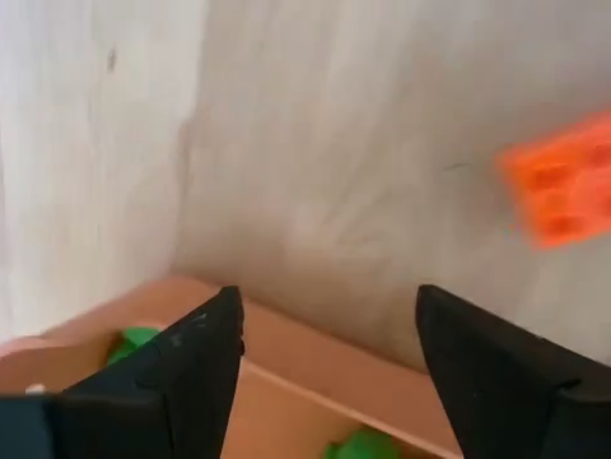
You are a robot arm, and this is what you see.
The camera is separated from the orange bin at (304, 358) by 6.0 in.
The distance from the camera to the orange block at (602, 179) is 4.8 in.
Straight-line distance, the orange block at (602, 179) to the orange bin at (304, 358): 4.4 in.
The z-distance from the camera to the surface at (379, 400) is 5.7 in.
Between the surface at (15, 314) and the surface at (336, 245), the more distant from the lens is the surface at (15, 314).
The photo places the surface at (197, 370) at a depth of 2.6 in.
